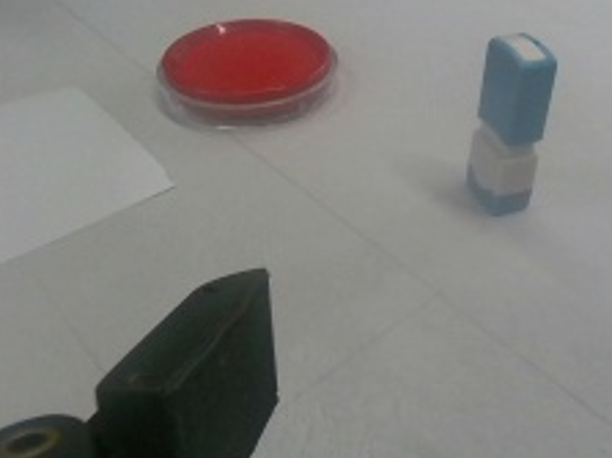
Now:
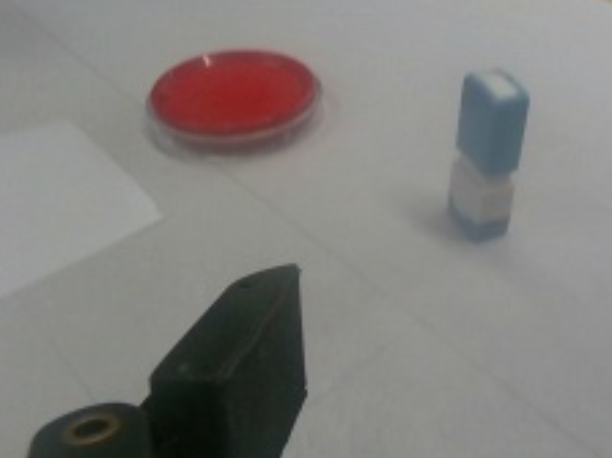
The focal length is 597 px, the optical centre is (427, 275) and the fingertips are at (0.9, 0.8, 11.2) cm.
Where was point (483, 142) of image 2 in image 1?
[507, 109]
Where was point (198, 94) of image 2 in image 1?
[211, 62]
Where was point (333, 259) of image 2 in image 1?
[348, 230]
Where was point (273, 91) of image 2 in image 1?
[287, 60]
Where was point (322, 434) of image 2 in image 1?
[336, 407]
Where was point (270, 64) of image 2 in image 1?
[285, 33]
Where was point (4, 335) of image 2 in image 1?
[7, 300]
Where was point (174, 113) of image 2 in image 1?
[185, 81]
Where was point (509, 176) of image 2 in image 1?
[532, 146]
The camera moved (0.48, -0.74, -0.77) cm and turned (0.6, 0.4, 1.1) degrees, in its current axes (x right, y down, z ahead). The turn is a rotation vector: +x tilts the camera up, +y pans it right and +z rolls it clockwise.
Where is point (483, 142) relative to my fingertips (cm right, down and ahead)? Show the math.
Match in image 1: (507, 109)
Lens distortion: small
With the camera's turn undone = (507, 109) rotated by (-0.6, -0.4, -1.1) degrees = (499, 114)
Parallax in y = 114 - 142 = -28 px
Pixels from centre = 114 - 275 = -161 px
Depth = (focal length * move down - pixels from centre * move ahead) / parallax = (597 * (-0.74) - (-161) * (-0.77)) / (-28) = (-441.78 - 123.97) / (-28) = -565.75 / (-28) = 20.2 cm
Right of the camera = (x - centre x) * depth / focal length = (483 - 427) * 20.2 / 597 = 1.9 cm
Down from the camera = (y - centre y) * depth / focal length = (142 - 275) * 20.2 / 597 = -4.5 cm
Offset = (right, down, depth) - fingertips = (1.9, -4.5, 20.2) - (0.9, 0.8, 11.2) = (1.0, -5.3, 9.0) cm
Would the fingertips close on that exact spot? no
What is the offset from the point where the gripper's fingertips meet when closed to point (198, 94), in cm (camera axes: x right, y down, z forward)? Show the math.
Match in image 1: (211, 62)
Lens distortion: small
With the camera's turn undone = (211, 62) rotated by (-0.6, -0.4, -1.1) degrees = (203, 73)
Parallax in y = 73 - 94 = -21 px
Pixels from centre = 73 - 275 = -202 px
Depth = (focal length * move down - pixels from centre * move ahead) / parallax = (597 * (-0.74) - (-202) * (-0.77)) / (-21) = (-441.78 - 155.54) / (-21) = -597.32 / (-21) = 28.4 cm
Right of the camera = (x - centre x) * depth / focal length = (198 - 427) * 28.4 / 597 = -10.9 cm
Down from the camera = (y - centre y) * depth / focal length = (94 - 275) * 28.4 / 597 = -8.6 cm
Offset = (right, down, depth) - fingertips = (-10.9, -8.6, 28.4) - (0.9, 0.8, 11.2) = (-11.8, -9.4, 17.2) cm
Would the fingertips close on that exact spot? no
